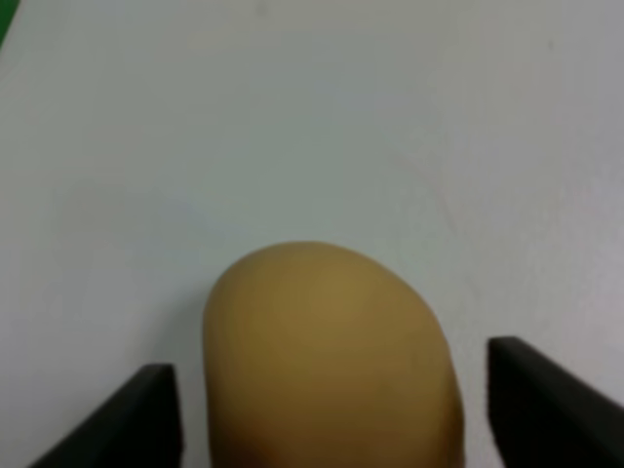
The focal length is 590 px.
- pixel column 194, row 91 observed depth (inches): 7.9
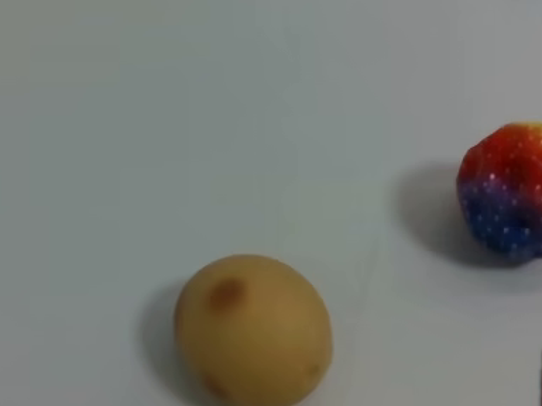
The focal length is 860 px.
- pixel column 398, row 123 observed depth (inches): 20.7
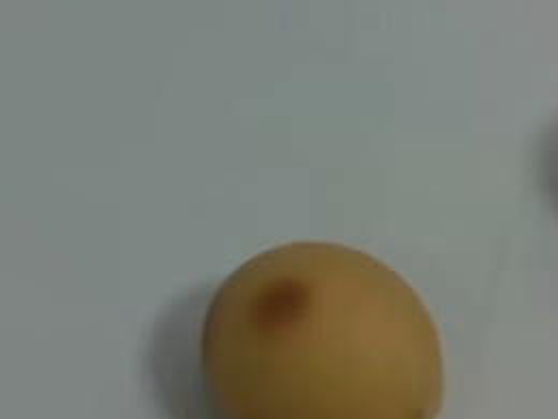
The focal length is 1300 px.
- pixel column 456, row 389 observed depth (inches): 16.8
